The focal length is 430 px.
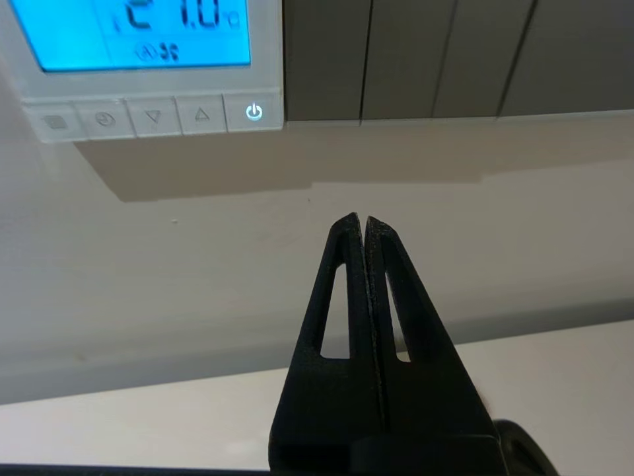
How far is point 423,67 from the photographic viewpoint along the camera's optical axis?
15.5cm

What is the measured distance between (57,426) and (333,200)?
0.21m

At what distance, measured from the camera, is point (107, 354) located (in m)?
0.28

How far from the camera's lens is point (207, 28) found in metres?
0.14

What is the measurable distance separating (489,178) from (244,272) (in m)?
0.14

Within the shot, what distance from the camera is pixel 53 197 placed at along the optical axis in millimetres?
191

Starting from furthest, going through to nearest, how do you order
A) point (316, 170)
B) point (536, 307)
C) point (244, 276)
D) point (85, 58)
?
1. point (536, 307)
2. point (244, 276)
3. point (316, 170)
4. point (85, 58)

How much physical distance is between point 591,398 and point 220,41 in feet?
0.98

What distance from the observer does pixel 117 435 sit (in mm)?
249

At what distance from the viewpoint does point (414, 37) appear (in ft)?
0.48

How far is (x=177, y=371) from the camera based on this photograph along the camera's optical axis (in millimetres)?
311

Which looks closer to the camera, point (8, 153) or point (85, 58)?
point (85, 58)

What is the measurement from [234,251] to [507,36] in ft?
0.53

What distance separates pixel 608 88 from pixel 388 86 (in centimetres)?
9.4

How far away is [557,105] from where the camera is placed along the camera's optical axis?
0.17m

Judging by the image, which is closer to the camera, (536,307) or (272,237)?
(272,237)

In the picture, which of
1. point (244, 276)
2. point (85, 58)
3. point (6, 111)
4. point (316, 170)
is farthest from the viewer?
point (244, 276)

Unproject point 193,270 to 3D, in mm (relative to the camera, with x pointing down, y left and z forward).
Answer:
(18, 68, 239)

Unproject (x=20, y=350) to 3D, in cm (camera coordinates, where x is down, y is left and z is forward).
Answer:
(7.0, 18.3, 26.6)

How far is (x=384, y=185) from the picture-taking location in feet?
0.71

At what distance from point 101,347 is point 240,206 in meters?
0.15

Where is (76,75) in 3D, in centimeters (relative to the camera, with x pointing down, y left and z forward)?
(-5.2, 7.6, 13.8)

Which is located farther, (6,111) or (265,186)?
(265,186)
